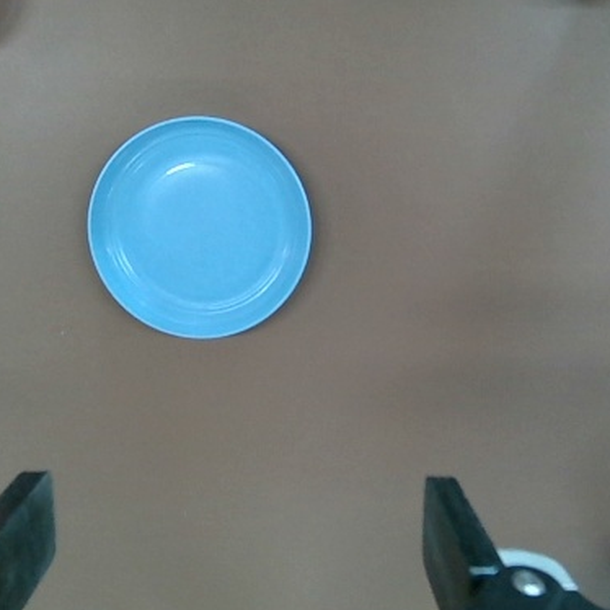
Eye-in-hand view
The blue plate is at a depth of 58 centimetres.
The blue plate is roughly 20 centimetres across.
